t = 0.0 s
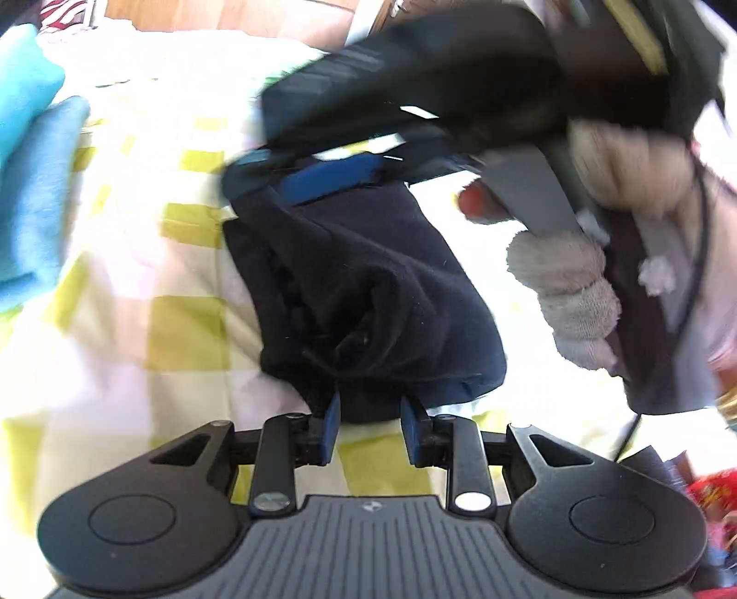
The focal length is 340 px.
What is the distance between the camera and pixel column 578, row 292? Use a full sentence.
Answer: From where the picture was taken, pixel column 578, row 292 is about 10.2 cm away.
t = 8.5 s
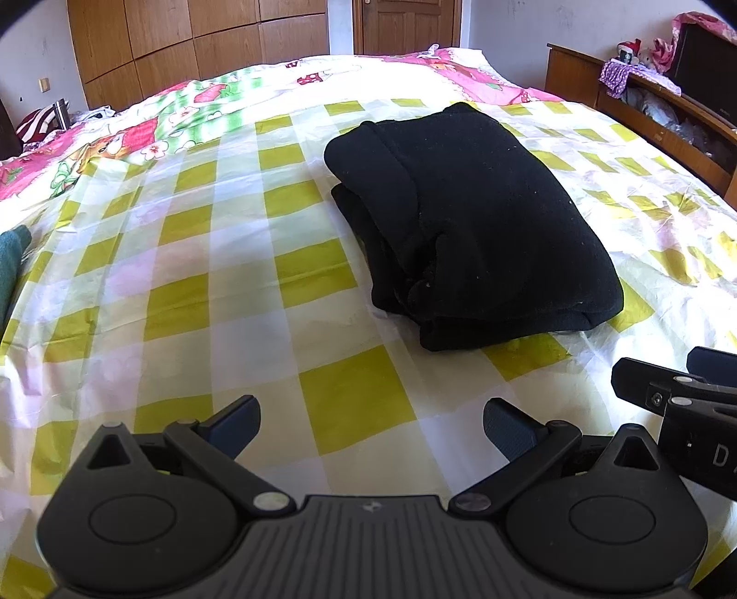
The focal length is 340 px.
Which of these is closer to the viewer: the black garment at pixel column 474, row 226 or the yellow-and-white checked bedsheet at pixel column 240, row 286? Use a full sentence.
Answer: In this photo, of the black garment at pixel column 474, row 226 and the yellow-and-white checked bedsheet at pixel column 240, row 286, the one closer to the camera is the black garment.
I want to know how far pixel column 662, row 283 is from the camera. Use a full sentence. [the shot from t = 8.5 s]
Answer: The estimated depth of pixel column 662, row 283 from the camera is 20.7 cm.
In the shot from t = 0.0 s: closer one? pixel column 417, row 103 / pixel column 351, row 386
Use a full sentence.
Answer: Of pixel column 417, row 103 and pixel column 351, row 386, the camera is closer to pixel column 417, row 103.
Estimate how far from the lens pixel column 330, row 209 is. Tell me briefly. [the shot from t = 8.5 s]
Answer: The depth at pixel column 330, row 209 is 29.8 cm.
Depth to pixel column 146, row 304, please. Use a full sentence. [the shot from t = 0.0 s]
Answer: In camera coordinates, pixel column 146, row 304 has a depth of 19.9 cm.
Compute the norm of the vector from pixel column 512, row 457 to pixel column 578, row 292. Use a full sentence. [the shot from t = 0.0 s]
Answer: distance from pixel column 512, row 457 to pixel column 578, row 292 is roughly 6.1 cm
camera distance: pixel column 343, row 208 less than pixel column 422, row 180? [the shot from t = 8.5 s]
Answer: No.
